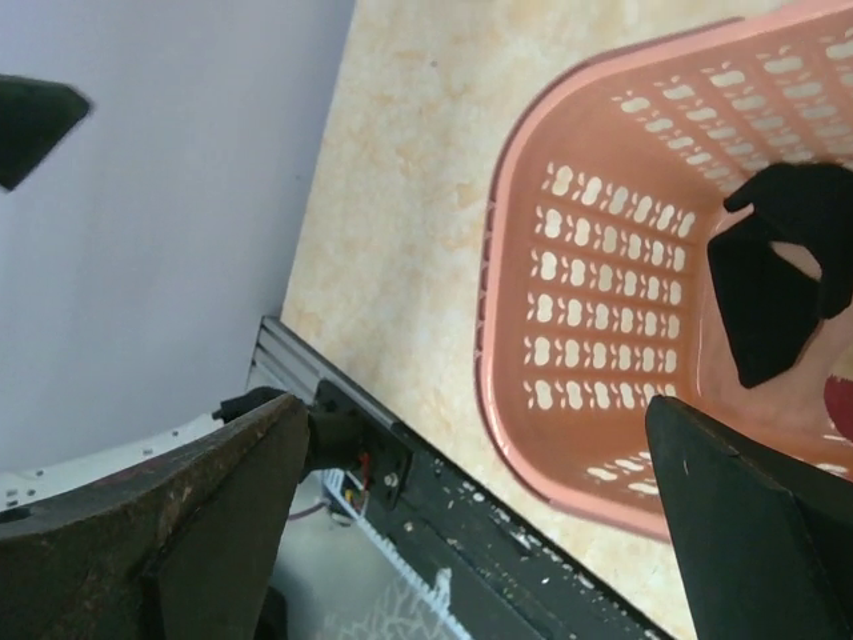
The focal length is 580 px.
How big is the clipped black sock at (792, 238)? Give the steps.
Real size ~ 12.8 cm
Opposite edges: (738, 375), (822, 164)
Size in the image = sqrt((822 - 738)**2 + (375 - 164)**2) = 227 px
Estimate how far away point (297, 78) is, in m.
0.781
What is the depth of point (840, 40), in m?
0.203
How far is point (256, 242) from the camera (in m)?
0.819
